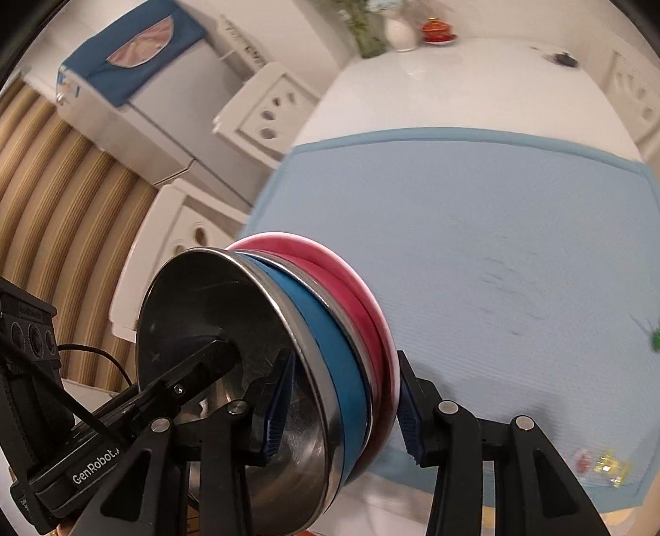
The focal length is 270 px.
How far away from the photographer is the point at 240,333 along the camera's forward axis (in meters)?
0.14

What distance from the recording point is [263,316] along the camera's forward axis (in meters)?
0.14

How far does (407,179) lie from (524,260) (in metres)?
0.19

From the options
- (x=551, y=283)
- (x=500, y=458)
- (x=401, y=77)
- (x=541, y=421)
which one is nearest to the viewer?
(x=500, y=458)

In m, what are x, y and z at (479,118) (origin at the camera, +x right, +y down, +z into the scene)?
(0.249, -0.260, 0.345)

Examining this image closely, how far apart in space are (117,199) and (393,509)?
1.55 metres

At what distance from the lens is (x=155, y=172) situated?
946mm

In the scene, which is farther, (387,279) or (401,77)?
(401,77)

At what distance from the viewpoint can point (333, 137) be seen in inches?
19.34

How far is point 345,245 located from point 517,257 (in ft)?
0.71

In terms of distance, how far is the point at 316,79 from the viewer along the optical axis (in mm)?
717

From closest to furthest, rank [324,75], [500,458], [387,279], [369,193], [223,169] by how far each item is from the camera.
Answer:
[500,458], [387,279], [369,193], [324,75], [223,169]

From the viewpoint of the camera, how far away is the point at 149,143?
2.389 feet

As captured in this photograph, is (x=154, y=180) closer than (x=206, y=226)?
No

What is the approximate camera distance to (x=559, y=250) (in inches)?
8.34

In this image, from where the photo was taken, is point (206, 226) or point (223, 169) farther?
point (223, 169)

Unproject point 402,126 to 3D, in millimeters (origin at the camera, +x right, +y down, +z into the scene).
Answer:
(128, -257, 415)

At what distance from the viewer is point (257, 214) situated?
478 millimetres

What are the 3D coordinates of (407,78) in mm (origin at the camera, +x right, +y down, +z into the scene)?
(178, -455, 494)

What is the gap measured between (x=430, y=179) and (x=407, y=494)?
0.38 meters

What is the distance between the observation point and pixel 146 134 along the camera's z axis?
0.68 meters

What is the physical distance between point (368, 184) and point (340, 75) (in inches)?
21.37

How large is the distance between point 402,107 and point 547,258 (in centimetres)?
39.2
